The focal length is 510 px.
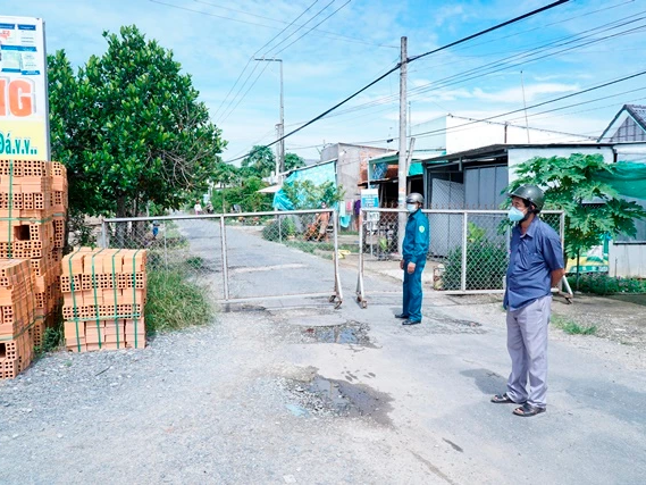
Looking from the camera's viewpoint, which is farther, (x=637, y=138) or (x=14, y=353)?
(x=637, y=138)

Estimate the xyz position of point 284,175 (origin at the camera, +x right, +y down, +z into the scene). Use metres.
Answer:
(-2.52, -4.39, 33.71)

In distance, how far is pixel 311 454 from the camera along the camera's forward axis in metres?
3.68

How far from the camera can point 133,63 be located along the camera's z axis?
34.5 feet

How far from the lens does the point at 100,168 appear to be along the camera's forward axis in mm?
9832

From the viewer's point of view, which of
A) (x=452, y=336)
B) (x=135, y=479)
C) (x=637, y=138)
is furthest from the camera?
(x=637, y=138)

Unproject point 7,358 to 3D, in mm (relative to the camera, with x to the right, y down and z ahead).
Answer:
(-3131, 1150, 5187)

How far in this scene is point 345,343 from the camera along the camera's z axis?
6.55 metres

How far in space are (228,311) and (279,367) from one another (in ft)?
9.63

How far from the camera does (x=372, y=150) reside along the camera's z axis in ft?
97.9

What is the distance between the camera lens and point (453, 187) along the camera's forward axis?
16.1 m

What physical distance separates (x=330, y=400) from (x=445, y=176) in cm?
1282

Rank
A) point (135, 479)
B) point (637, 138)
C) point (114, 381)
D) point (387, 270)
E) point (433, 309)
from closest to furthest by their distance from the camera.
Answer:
point (135, 479)
point (114, 381)
point (433, 309)
point (387, 270)
point (637, 138)

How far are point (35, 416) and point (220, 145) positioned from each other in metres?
8.18

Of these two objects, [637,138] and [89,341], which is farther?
[637,138]

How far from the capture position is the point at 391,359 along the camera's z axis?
233 inches

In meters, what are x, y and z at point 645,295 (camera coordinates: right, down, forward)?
(6.66, 1.10, 10.42)

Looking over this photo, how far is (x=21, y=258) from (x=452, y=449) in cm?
499

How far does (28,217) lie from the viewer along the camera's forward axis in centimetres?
592

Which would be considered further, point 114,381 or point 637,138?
point 637,138

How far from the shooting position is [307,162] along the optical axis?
58417mm

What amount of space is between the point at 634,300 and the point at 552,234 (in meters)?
6.98

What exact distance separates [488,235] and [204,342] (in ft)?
28.9
